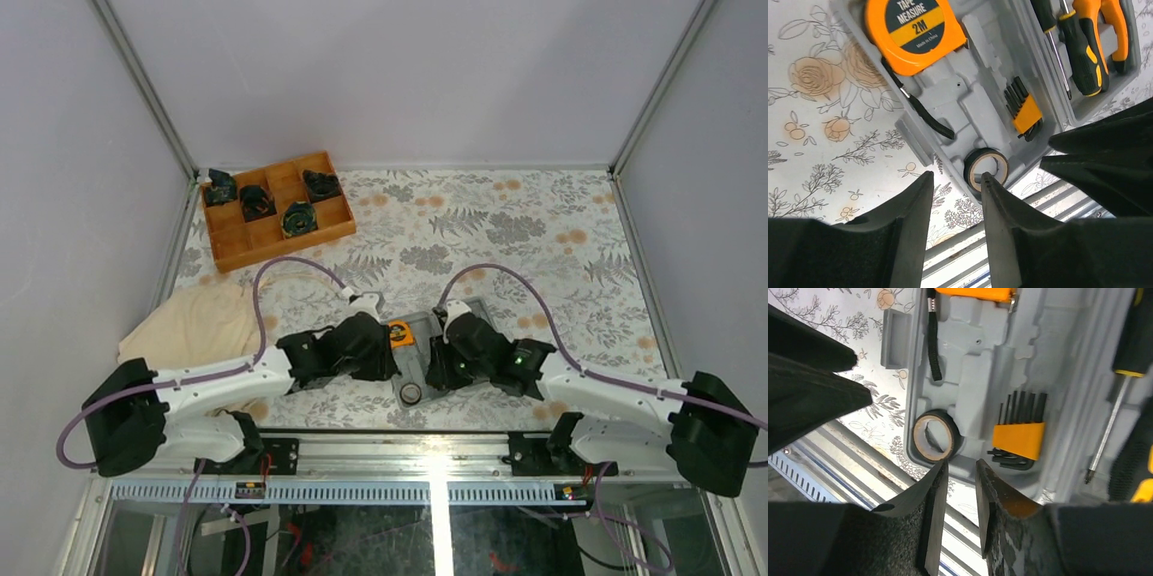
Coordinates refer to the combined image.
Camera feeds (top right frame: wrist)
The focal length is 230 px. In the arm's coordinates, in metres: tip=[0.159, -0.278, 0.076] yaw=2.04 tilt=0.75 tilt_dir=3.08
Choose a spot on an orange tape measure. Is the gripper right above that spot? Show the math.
Orange tape measure: pixel (915, 30)
Spot straight below the gripper: (937, 160)
Offset right in the picture ≈ -0.012 m
Offset up in the picture ≈ 0.093 m
Picture right, in the arm's axes = (cos(yaw), sin(yaw)) = (cos(2.04), sin(2.04)) = (-0.452, 0.892)
Picture up, in the arm's axes = (-sin(yaw), cos(yaw)) = (-0.892, -0.452)
Move = offset right * picture right + offset up * picture up = -0.012 * (-0.452, 0.892) + 0.093 * (-0.892, -0.452) = (-0.078, -0.053) m
Goal = tip + move = (0.159, -0.278) + (-0.078, -0.053) = (0.081, -0.331) m
Distance to move = sqrt((-0.078)^2 + (-0.053)^2) = 0.094 m
Lined up (within 0.02 m)? 0.094 >= 0.02, so no
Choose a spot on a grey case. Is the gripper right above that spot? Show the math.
Grey case: pixel (976, 102)
Spot straight below the gripper: (937, 160)
Offset right in the picture ≈ 0.040 m
Offset up in the picture ≈ 0.043 m
Picture right, in the arm's axes = (cos(yaw), sin(yaw)) = (cos(2.04), sin(2.04)) = (-0.452, 0.892)
Picture up, in the arm's axes = (-sin(yaw), cos(yaw)) = (-0.892, -0.452)
Move = offset right * picture right + offset up * picture up = 0.040 * (-0.452, 0.892) + 0.043 * (-0.892, -0.452) = (-0.056, 0.016) m
Goal = tip + move = (0.159, -0.278) + (-0.056, 0.016) = (0.103, -0.262) m
Distance to move = sqrt((-0.056)^2 + 0.016^2) = 0.058 m
Lined up (within 0.02 m)? 0.058 >= 0.02, so no
